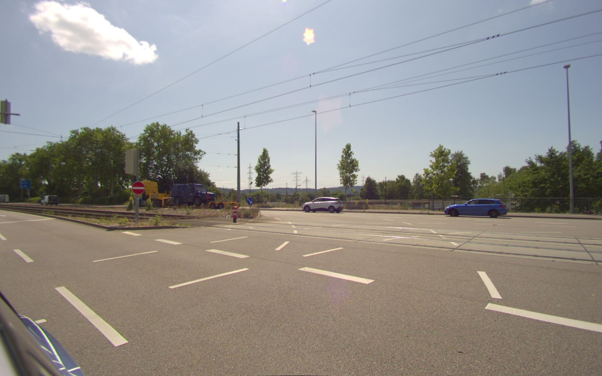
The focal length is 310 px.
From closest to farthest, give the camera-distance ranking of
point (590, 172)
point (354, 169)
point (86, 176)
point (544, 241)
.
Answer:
point (544, 241) → point (354, 169) → point (590, 172) → point (86, 176)

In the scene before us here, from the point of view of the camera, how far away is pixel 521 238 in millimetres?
9974

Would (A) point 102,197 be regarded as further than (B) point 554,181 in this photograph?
Yes

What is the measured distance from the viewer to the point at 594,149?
47.1m

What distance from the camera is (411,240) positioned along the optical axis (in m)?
9.55

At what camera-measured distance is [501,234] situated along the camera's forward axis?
10.9 meters

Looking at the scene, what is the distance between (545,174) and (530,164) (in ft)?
17.7

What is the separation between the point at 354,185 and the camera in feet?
129

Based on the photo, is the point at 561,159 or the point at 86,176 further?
the point at 86,176

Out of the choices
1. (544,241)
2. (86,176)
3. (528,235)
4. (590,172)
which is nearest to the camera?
(544,241)

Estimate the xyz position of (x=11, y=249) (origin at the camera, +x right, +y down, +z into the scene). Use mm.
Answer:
(-8439, 1794, 9254)

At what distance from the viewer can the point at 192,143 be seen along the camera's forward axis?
2330 inches

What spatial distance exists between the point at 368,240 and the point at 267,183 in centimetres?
3554

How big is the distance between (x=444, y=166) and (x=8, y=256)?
110 feet

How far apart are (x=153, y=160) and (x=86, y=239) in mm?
48337

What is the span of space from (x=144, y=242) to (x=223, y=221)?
8955 mm

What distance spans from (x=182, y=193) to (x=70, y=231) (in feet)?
90.3

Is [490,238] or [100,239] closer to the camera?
[490,238]

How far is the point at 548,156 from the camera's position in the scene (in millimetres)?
46726

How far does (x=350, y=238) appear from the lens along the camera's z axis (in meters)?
9.94

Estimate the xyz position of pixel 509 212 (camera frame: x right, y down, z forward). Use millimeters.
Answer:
(15425, 1839, 22692)

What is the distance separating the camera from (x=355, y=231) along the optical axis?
12.5m

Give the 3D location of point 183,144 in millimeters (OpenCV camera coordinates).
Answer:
(-19787, -7193, 55041)
